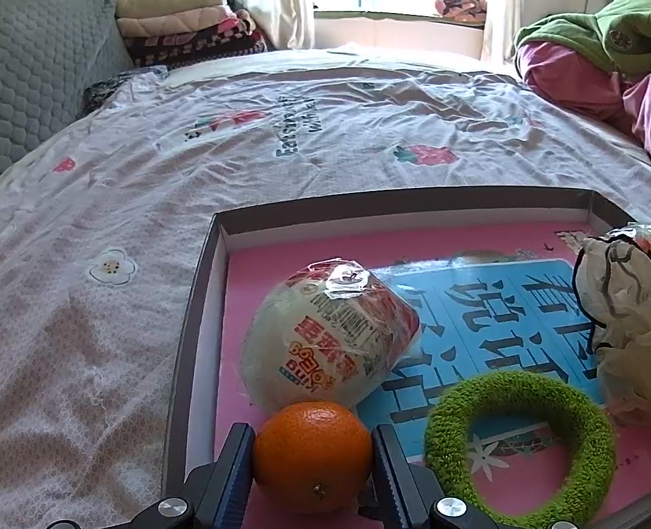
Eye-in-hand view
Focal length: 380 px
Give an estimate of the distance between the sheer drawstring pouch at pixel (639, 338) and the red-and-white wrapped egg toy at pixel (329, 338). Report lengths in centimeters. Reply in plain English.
Straight-line distance, the sheer drawstring pouch at pixel (639, 338) to the red-and-white wrapped egg toy at pixel (329, 338): 11.7 cm.
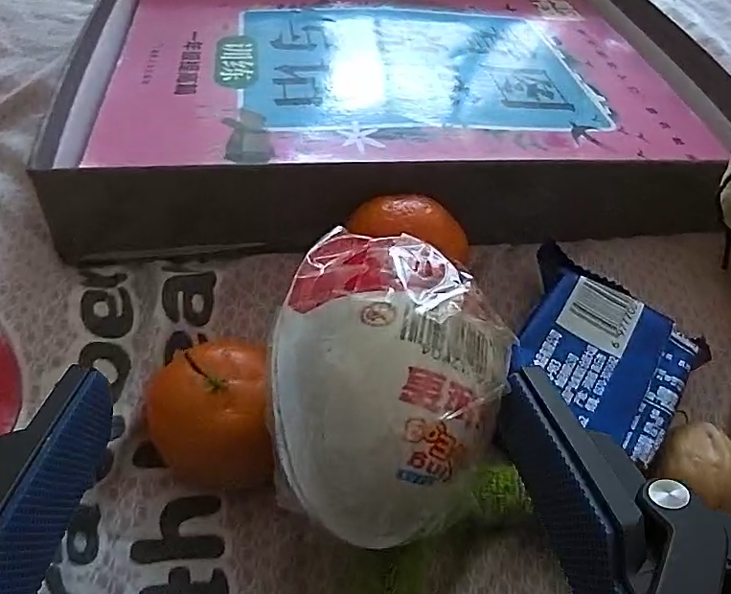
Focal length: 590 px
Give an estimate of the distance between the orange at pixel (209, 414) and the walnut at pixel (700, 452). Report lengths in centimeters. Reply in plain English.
Straight-line distance, the orange at pixel (209, 414) to the walnut at pixel (700, 452): 12.9 cm.
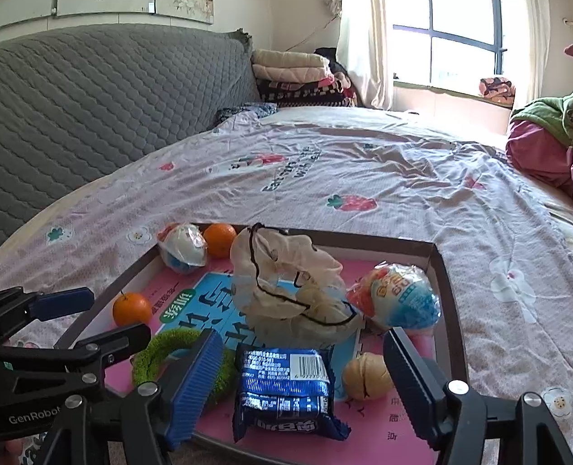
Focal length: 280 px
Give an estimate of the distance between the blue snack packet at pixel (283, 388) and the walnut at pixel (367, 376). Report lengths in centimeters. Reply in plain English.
Straight-line distance, the blue snack packet at pixel (283, 388) to the walnut at pixel (367, 376): 4.7 cm.
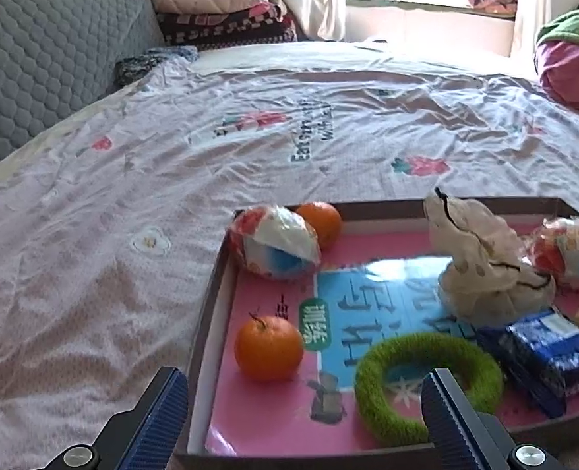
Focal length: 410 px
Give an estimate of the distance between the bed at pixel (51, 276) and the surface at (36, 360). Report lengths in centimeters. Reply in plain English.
Straight-line distance, the bed at pixel (51, 276) to the surface at (36, 360): 9.0 cm.
